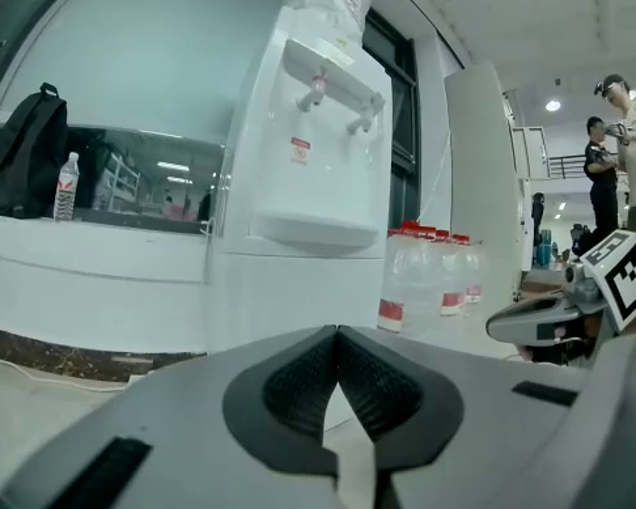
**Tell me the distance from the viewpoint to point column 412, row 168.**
52.5 inches

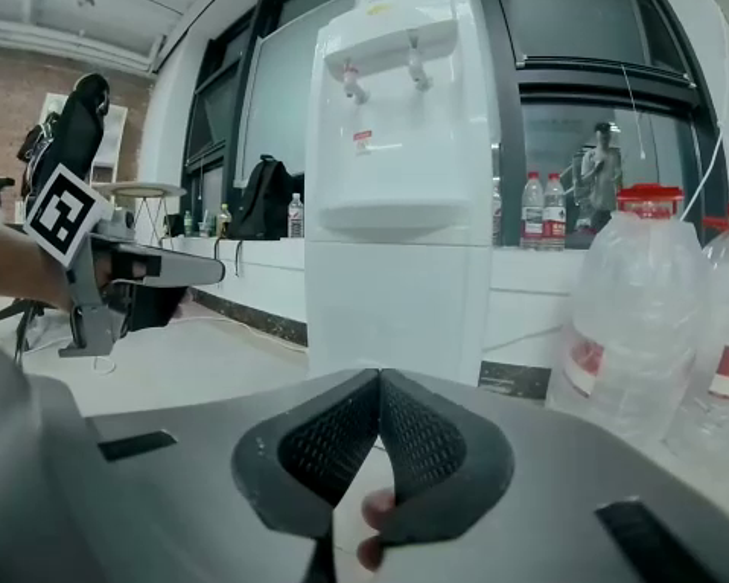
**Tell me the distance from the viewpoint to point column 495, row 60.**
20.6 inches

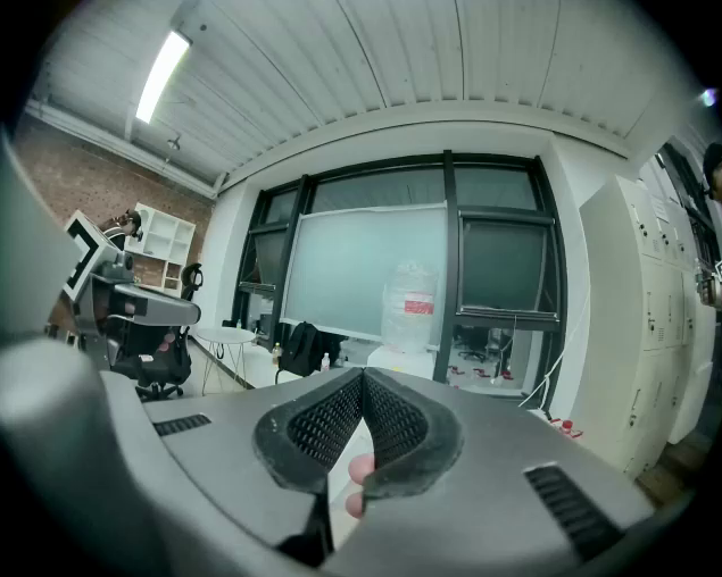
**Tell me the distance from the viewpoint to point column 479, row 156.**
46.9 inches

